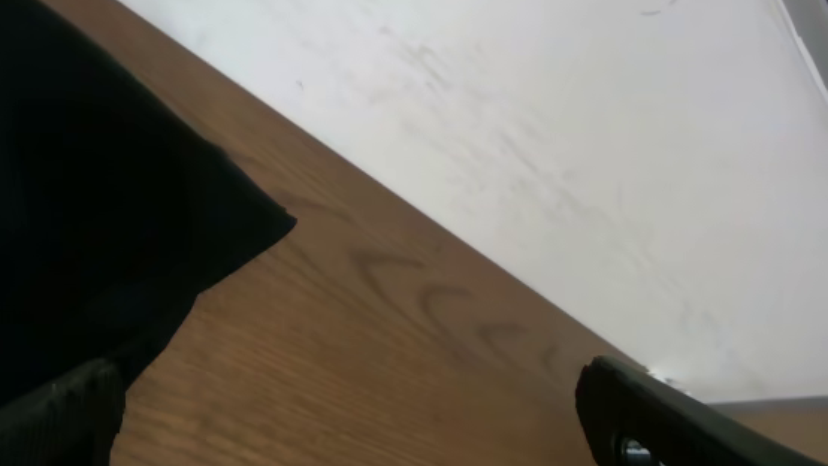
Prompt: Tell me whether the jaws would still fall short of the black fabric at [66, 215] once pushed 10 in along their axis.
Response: no

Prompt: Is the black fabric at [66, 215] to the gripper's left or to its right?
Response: left

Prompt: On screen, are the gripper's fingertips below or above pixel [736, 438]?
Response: above

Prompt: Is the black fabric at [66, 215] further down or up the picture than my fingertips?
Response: up

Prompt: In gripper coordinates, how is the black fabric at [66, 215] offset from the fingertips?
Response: 5.7 in left, 1.4 in down, 5.7 in forward

